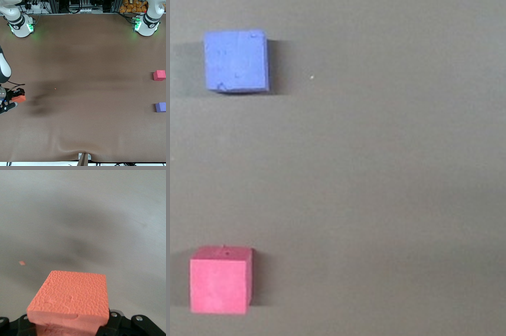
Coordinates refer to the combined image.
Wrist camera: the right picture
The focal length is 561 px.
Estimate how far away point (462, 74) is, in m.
0.62
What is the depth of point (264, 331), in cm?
65.9
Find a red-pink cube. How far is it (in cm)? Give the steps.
Pixel: (219, 281)
Endpoints: (189, 279), (253, 279)
Apparent size = 253 - 189 = 64 px
Actual size ≈ 6.8 cm
Distance = focal length * actual size / apparent size = 561 * 6.8 / 64 = 59.6 cm
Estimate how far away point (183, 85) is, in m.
0.63
